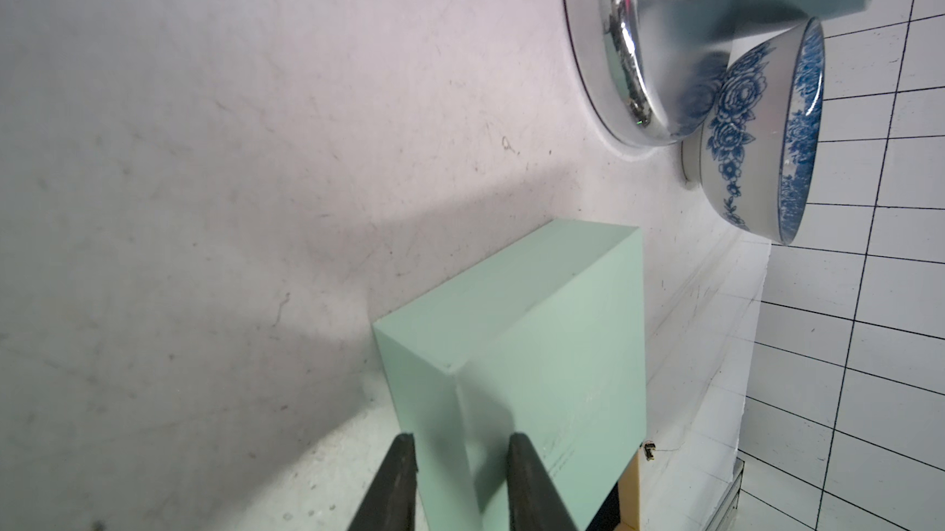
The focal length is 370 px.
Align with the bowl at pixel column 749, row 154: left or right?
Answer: right
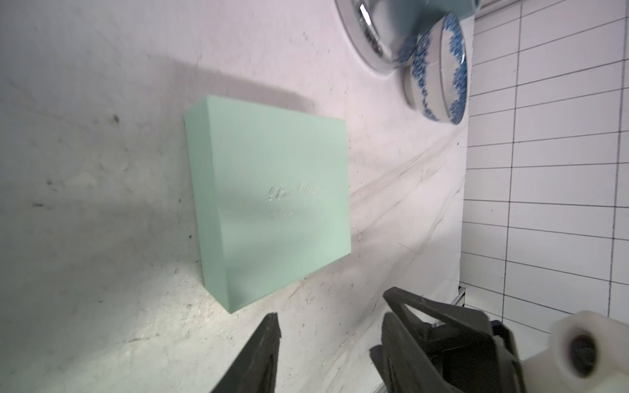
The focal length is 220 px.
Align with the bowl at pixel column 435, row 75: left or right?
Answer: right
